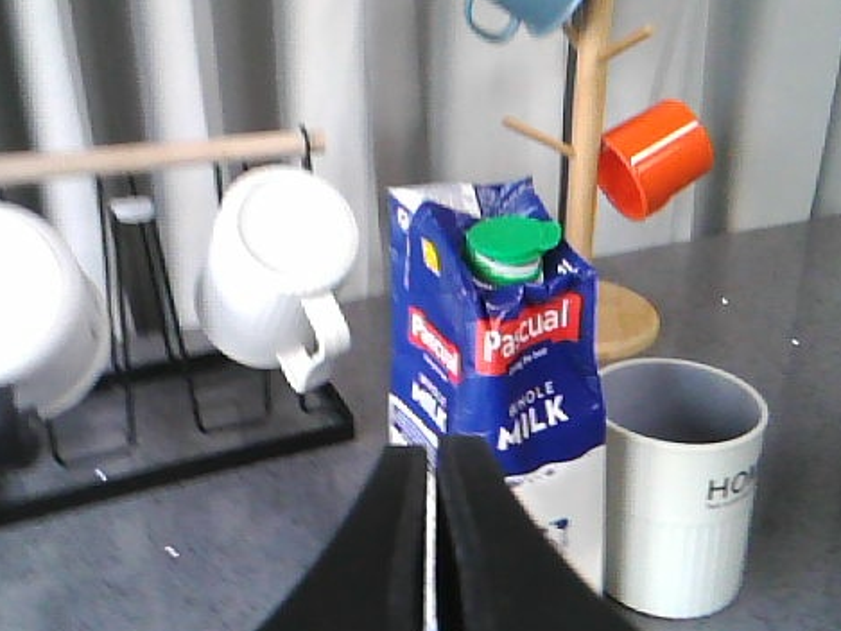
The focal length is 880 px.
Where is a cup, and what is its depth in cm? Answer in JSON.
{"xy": [685, 420], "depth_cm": 44.6}
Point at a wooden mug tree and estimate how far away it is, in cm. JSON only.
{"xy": [628, 318], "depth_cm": 67.9}
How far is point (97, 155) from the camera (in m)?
0.488
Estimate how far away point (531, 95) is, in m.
0.733
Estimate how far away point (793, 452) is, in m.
0.534
